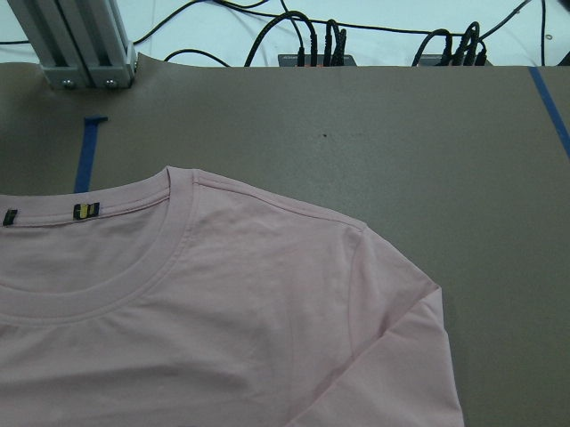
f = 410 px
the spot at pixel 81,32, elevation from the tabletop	2 inches
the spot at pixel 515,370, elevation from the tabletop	0 inches
